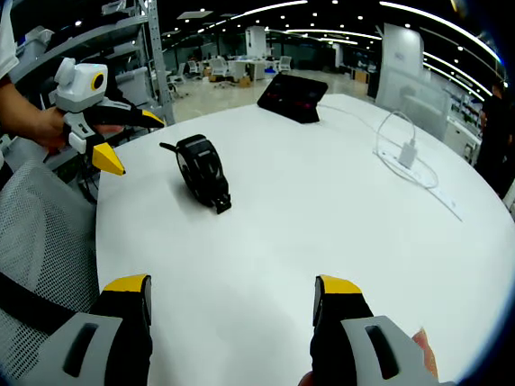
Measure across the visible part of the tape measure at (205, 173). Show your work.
True size ≈ 11.5 cm
Edges: (182, 139), (229, 208)
Size in pixels = √((229 − 182)² + (208 − 139)²) = 83 px
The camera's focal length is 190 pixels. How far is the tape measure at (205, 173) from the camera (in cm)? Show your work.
Distance = focal length × true size / size in pixels = 190 × 11.5 / 83 = 26.3 cm
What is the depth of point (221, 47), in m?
4.638
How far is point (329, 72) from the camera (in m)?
4.444
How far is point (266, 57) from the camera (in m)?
4.208
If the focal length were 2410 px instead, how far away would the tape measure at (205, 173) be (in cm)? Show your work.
Distance = focal length × true size / size in pixels = 2410 × 11.5 / 83 = 333.9 cm
